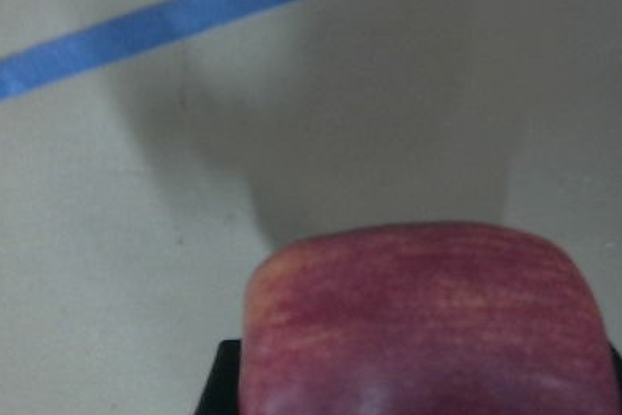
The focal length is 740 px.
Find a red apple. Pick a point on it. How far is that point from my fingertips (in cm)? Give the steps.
Where the fingertips would meet: at (412, 372), depth ≈ 16.0 cm
Red apple: at (420, 355), depth ≈ 12.5 cm
Ahead = object depth - fingertip depth = 12.5 - 16.0 = -3.5 cm
Right of the fingertips ≈ -0.1 cm
Down from the fingertips ≈ -1.5 cm
Straight-line distance = √(ahead² + right² + down²) = √((-3.5)² + (-0.1)² + (-1.5)²) = 3.8 cm
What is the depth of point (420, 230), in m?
0.144
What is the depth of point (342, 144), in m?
0.176
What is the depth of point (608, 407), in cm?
12.4
